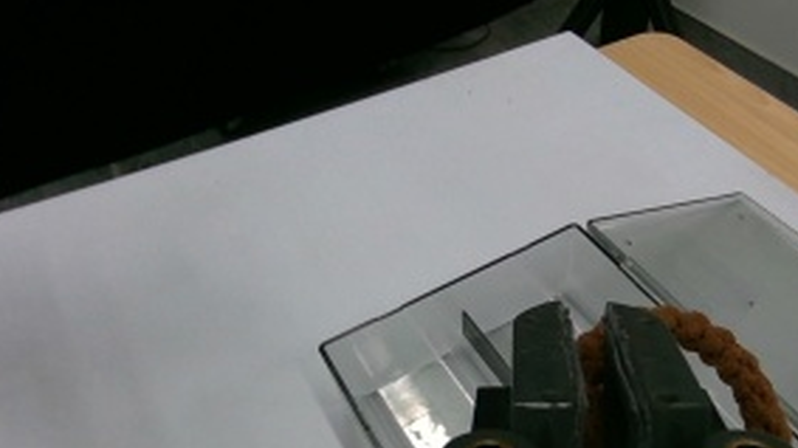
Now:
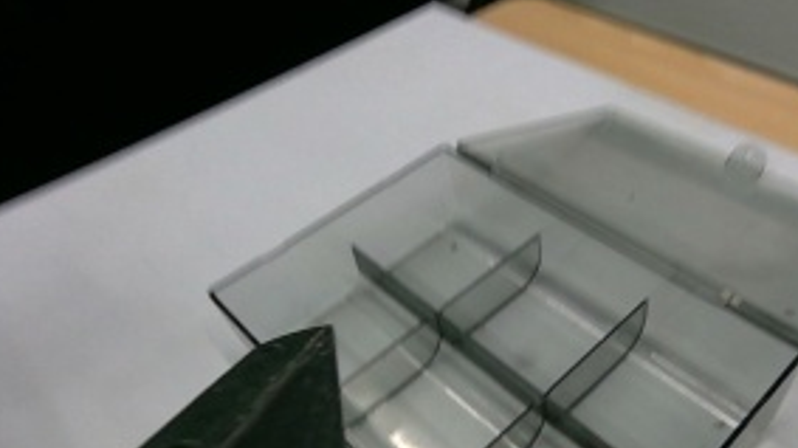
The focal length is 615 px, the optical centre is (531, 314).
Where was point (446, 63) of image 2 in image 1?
[575, 101]
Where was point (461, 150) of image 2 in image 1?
[590, 227]
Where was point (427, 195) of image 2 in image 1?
[545, 267]
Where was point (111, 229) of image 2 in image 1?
[219, 221]
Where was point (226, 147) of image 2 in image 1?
[342, 152]
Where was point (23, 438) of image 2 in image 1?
[111, 438]
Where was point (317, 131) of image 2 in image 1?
[434, 152]
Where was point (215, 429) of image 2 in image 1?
on the gripper
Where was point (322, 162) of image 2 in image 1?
[436, 190]
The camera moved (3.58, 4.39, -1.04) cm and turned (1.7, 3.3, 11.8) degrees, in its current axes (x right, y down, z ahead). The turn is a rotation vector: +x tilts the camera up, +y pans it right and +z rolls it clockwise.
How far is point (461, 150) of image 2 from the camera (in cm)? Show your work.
In image 1: (590, 227)
Lens distortion: small
Corrected for the turn = (590, 227) rotated by (-1.7, -3.3, -11.8) degrees = (537, 239)
Disparity in y = 239 - 150 = 89 px
Pixels from centre = 239 - 314 = -75 px
Depth = (focal length * move down - pixels from centre * move ahead) / disparity = (615 * 4.39 - (-75) * (-1.04)) / 89 = (2699.85 - 78) / 89 = 2621.85 / 89 = 29.5 cm
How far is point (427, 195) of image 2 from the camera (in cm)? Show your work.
In image 1: (545, 267)
Lens distortion: small
Corrected for the turn = (545, 267) rotated by (-1.7, -3.3, -11.8) degrees = (502, 287)
Disparity in y = 287 - 195 = 92 px
Pixels from centre = 287 - 314 = -27 px
Depth = (focal length * move down - pixels from centre * move ahead) / disparity = (615 * 4.39 - (-27) * (-1.04)) / 92 = (2699.85 - 28.08) / 92 = 2671.77 / 92 = 29.0 cm
